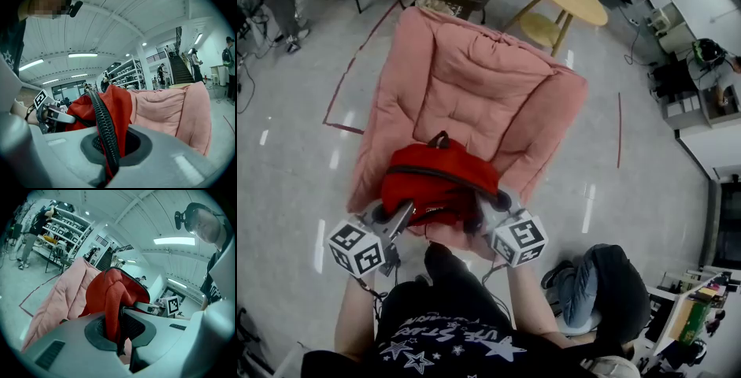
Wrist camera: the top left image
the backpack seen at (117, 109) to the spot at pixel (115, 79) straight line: 338 cm
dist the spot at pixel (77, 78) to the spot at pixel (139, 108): 542 cm
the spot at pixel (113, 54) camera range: 307 cm
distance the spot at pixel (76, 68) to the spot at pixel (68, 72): 65 cm
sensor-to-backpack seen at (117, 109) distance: 9 cm
